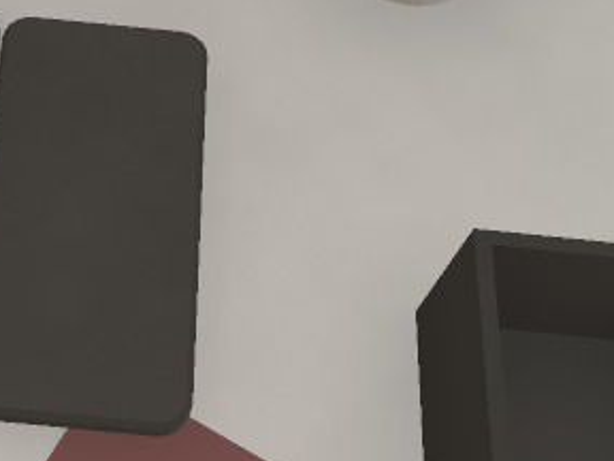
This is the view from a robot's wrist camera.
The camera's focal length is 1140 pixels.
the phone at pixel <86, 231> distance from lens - 13.8 inches
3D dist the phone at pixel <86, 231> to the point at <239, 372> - 2.5 inches
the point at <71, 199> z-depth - 13.9 inches
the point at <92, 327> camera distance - 13.2 inches
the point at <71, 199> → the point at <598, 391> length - 6.7 inches
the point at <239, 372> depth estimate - 13.7 inches
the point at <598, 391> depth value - 14.4 inches
